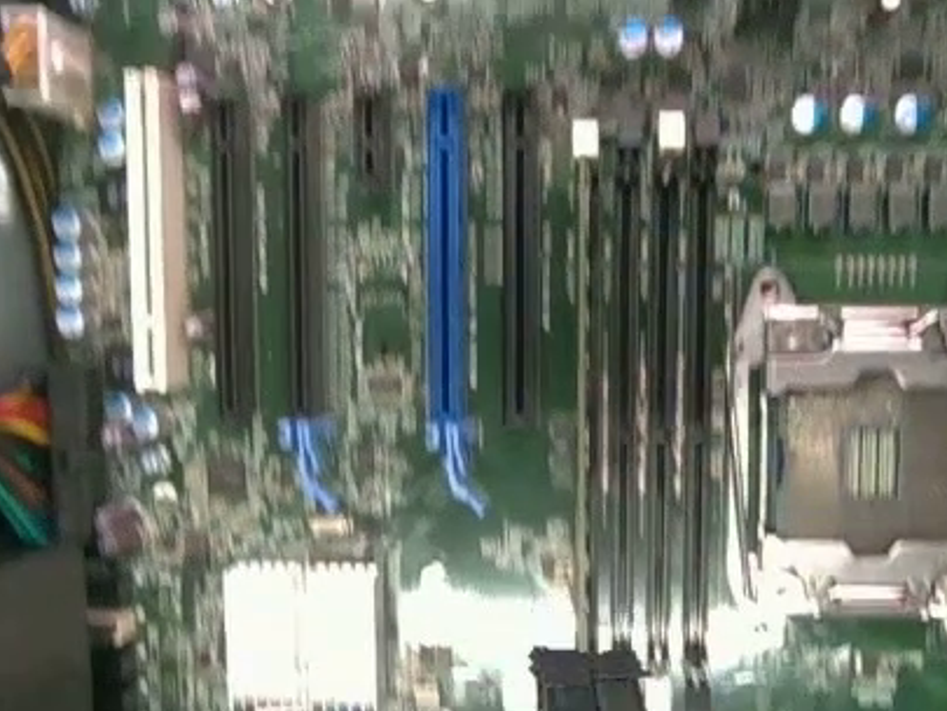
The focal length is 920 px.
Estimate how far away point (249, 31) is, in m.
0.258
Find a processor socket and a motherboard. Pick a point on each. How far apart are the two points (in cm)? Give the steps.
Processor socket: at (875, 504), depth ≈ 25.1 cm
Motherboard: at (716, 295), depth ≈ 25.2 cm
Gap in the image plane ≈ 7.2 cm
Depth gap = 25.2 - 25.1 = 0.1 cm
Distance = sqrt(gap in the image plane^2 + depth gap^2) = sqrt(7.2^2 + 0.1^2) = 7.2 cm
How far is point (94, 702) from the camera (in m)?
0.263
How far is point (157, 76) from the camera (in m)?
0.247
